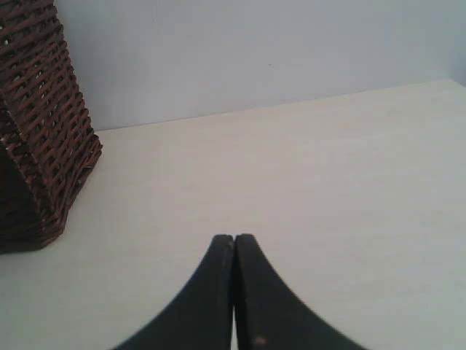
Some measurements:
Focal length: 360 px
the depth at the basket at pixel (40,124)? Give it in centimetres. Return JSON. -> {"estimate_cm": 40.3}
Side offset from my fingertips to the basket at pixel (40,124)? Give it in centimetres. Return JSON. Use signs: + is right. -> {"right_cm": -21.2}
